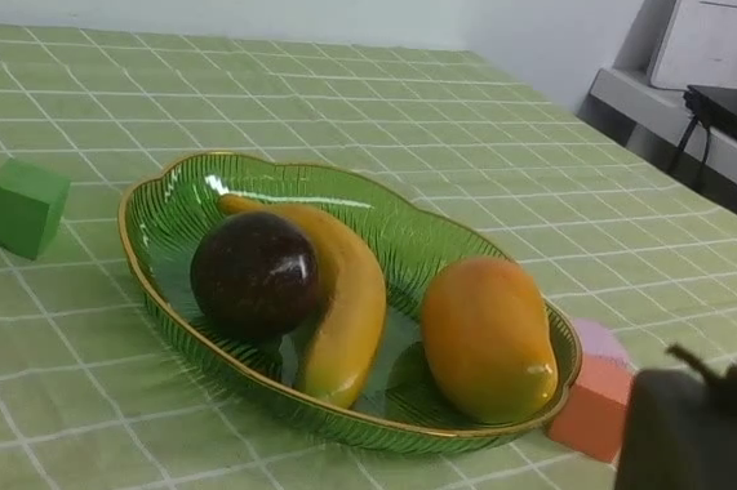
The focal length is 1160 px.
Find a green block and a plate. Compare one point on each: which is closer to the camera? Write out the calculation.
Green block: pixel (22, 204), depth: about 59.1 cm
Plate: pixel (402, 236), depth: about 70.9 cm
Depths: 59.1 < 70.9
Closer to the camera: green block
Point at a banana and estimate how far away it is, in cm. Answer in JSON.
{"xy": [338, 356], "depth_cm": 53.0}
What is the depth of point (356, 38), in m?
1.173
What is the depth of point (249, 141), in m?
0.864
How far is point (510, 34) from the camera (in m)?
1.310
